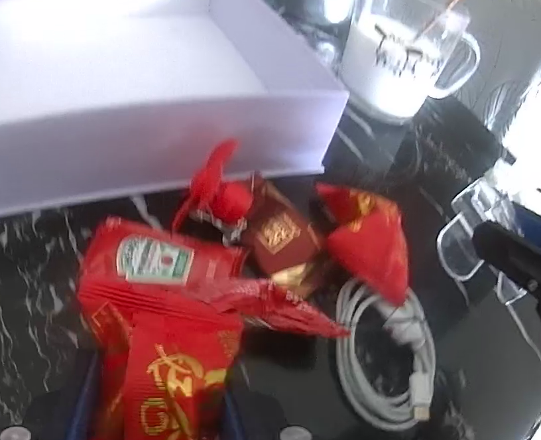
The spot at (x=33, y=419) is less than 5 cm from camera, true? no
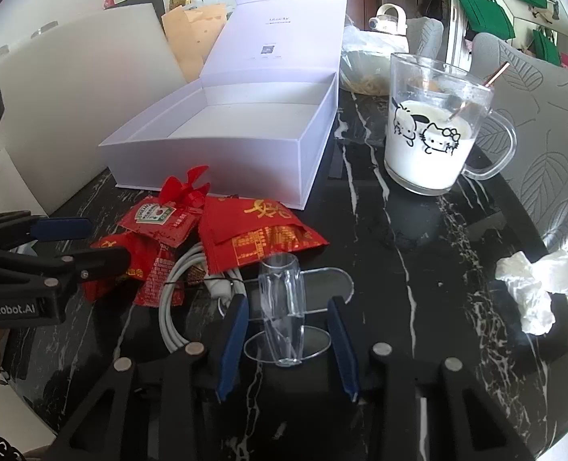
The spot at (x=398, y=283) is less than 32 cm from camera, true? yes
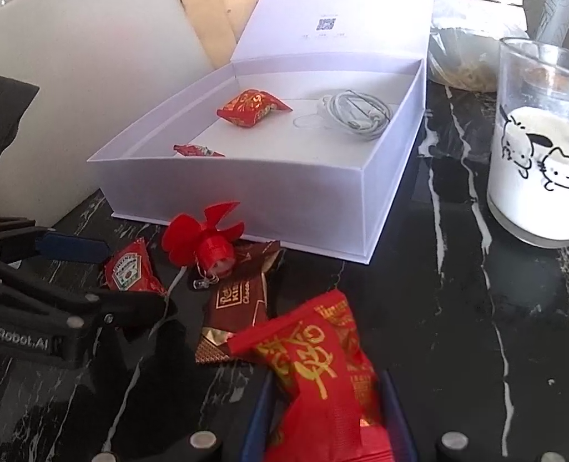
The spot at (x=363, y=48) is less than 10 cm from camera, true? no
